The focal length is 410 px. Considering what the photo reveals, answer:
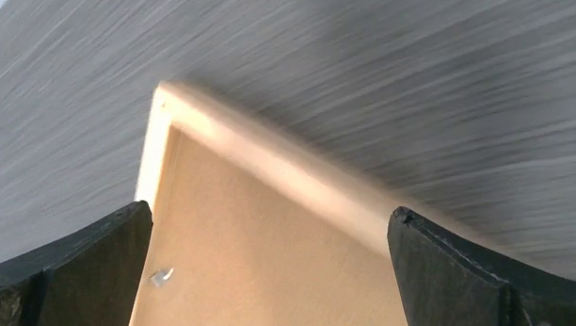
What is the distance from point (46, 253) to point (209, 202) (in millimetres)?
135

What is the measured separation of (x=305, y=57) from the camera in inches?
7.16

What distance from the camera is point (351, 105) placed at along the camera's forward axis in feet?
0.575

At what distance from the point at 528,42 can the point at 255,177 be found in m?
0.127

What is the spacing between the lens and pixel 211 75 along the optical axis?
0.212 meters

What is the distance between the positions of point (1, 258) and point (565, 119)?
1.640 ft

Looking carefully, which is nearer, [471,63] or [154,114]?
[471,63]

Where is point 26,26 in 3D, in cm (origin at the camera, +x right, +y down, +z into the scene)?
(-19.4, -10.1, 29.5)

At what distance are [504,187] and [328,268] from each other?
0.085m

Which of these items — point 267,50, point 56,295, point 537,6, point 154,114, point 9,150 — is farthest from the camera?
point 9,150

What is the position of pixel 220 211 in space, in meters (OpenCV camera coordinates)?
(-0.038, 0.027, 0.226)

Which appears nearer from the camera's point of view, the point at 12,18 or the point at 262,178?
the point at 262,178

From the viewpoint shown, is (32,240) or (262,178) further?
(32,240)

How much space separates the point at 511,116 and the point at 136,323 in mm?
281

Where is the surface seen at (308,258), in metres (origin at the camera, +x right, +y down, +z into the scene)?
(0.010, 0.047, 0.201)

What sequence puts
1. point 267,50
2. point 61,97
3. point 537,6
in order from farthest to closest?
point 61,97 → point 267,50 → point 537,6

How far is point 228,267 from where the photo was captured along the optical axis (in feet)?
0.762

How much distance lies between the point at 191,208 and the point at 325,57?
0.119m

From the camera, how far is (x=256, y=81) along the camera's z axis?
19.8cm

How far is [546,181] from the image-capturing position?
0.471 feet

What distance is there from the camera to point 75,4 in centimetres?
25.9

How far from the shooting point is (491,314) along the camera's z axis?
80 mm

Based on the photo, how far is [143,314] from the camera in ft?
0.955
